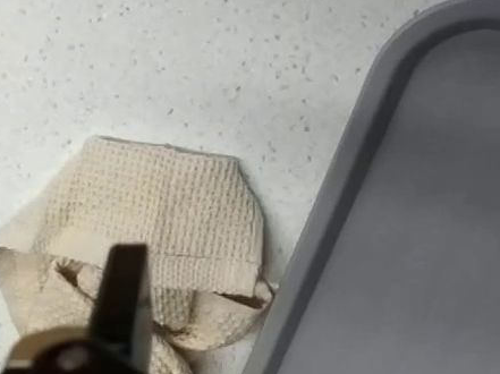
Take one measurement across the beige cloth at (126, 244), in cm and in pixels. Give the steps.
Real size ≈ 14.8 cm
Edges: (26, 207), (269, 299)
Size in the image = sqrt((269 - 26)^2 + (299 - 207)^2) = 260 px
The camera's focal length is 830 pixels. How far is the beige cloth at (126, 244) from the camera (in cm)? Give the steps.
Depth = focal length * real size / size in the image = 830 * 14.8 / 260 = 47.2 cm
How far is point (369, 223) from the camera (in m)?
0.444
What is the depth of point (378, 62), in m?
0.392
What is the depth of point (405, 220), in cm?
43.9
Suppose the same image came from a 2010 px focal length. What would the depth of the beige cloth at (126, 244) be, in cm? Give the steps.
Depth = focal length * real size / size in the image = 2010 * 14.8 / 260 = 114.4 cm
